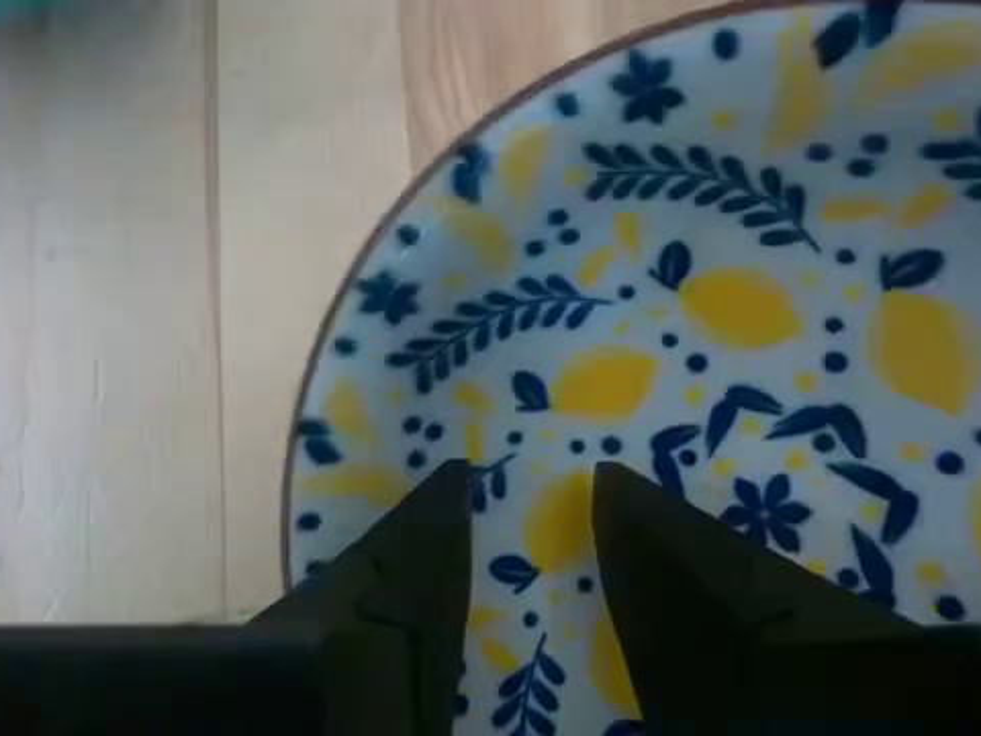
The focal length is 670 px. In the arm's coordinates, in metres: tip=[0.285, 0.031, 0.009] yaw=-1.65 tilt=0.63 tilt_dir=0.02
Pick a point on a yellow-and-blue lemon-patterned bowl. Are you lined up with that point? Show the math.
Yellow-and-blue lemon-patterned bowl: pixel (773, 350)
Where the gripper would land, going straight down: (535, 493)
Error right in the picture: about 0.042 m
Error up in the picture: about 0.023 m
Picture right, in the arm's axes = (cos(yaw), sin(yaw)) = (cos(-1.65), sin(-1.65)) = (-0.079, -0.997)
Picture up, in the arm's axes = (-sin(yaw), cos(yaw)) = (0.997, -0.079)
Move = error right * picture right + error up * picture up = 0.042 * (-0.079, -0.997) + 0.023 * (0.997, -0.079) = (0.020, -0.044) m
Target = tip + move = (0.285, 0.031) + (0.020, -0.044) = (0.305, -0.013) m
Length of the move = sqrt(0.020^2 + (-0.044)^2) = 0.048 m
Lined up (within 0.02 m)? 0.048 >= 0.02, so no
